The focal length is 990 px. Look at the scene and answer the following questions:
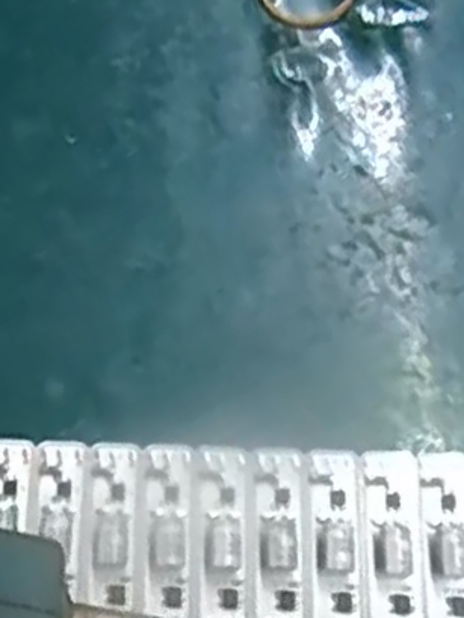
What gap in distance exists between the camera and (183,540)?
26.5cm

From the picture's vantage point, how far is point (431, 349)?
11.51 inches

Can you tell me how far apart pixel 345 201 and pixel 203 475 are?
0.093m

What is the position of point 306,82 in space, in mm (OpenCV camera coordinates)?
(23, -72, 318)

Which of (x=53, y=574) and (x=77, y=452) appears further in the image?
(x=77, y=452)

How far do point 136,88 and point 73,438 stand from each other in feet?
0.373

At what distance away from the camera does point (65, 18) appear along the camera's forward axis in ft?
1.040

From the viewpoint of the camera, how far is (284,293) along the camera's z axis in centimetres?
29.4

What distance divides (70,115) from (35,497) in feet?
0.394

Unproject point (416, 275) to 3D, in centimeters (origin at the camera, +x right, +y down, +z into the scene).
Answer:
(5.4, -1.0, 30.0)

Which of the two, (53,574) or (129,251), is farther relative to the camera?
(129,251)

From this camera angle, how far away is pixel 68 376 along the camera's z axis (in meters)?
0.285

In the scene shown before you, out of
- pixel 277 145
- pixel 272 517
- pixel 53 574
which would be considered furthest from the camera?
pixel 277 145

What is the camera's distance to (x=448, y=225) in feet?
1.002

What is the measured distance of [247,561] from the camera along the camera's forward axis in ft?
0.872

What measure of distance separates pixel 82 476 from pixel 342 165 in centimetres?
12.3

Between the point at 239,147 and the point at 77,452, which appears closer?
the point at 77,452

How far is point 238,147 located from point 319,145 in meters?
0.025

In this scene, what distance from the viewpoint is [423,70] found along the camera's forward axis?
1.056 feet

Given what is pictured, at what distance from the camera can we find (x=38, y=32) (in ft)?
1.039

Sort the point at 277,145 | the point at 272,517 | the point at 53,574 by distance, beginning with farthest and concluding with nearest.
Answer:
the point at 277,145 → the point at 272,517 → the point at 53,574

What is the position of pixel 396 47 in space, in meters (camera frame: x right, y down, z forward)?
(0.052, -0.084, 0.324)

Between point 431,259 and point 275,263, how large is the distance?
46 millimetres
